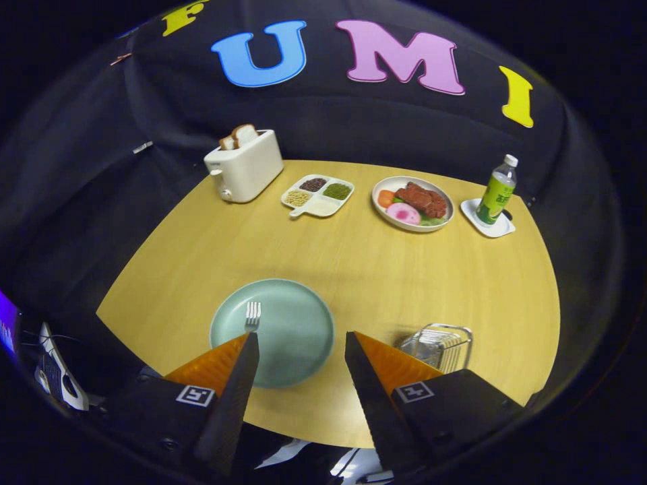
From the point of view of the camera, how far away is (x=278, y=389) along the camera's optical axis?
9.89 inches

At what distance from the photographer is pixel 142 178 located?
70.8 centimetres

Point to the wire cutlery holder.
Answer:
(439, 345)

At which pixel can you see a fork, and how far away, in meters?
[252,314], 0.333 meters

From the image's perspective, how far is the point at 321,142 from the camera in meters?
0.669

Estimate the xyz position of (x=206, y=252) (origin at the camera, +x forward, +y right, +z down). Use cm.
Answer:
(45.5, -26.6, 2.4)

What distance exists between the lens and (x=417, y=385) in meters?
0.067

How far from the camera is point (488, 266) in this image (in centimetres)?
36.3

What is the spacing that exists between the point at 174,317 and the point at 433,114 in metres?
0.865

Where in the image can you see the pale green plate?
[297,322]

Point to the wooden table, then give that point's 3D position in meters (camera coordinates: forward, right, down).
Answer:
(189, 269), at (0.421, -0.296, 0.067)

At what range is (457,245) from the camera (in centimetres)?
41.1

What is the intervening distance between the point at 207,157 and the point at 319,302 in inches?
19.46

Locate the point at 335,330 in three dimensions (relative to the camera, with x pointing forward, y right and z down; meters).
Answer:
(0.297, 0.019, 0.146)

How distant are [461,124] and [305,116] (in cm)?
48.5

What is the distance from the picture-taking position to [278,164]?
25.25 inches

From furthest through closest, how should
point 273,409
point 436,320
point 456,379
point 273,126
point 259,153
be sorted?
point 273,126 → point 259,153 → point 436,320 → point 273,409 → point 456,379

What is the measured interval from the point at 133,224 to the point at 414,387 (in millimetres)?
1129

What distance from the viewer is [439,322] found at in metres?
0.302

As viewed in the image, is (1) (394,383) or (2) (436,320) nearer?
(1) (394,383)

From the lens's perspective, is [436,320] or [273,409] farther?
[436,320]

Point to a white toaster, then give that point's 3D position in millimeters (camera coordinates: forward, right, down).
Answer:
(244,165), at (498, -194, -225)
